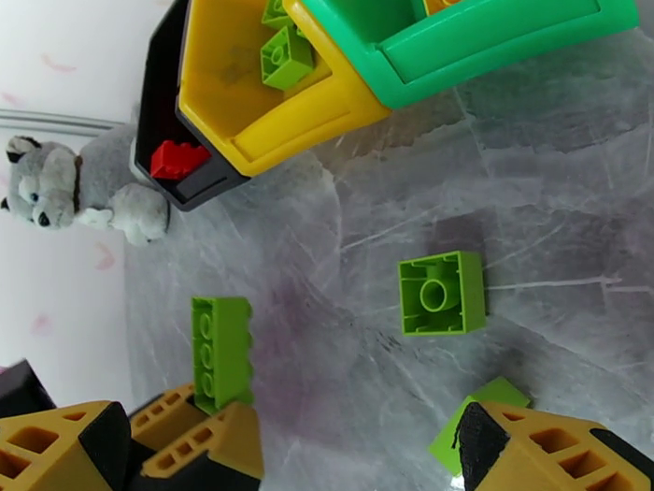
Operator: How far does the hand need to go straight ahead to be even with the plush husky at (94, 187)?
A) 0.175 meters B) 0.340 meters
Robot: B) 0.340 meters
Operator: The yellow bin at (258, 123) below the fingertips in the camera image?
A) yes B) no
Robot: B) no
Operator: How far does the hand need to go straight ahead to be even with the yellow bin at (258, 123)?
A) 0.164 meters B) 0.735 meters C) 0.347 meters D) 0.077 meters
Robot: A) 0.164 meters
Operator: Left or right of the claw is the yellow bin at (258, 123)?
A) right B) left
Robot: B) left
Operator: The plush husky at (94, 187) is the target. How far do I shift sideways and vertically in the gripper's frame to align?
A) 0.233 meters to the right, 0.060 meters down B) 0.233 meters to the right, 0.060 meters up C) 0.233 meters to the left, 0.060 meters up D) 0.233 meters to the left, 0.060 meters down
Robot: D) 0.233 meters to the left, 0.060 meters down
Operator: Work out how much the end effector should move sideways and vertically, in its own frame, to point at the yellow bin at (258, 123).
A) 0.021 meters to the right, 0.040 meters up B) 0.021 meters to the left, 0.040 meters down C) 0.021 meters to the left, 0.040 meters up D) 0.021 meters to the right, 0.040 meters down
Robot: C) 0.021 meters to the left, 0.040 meters up
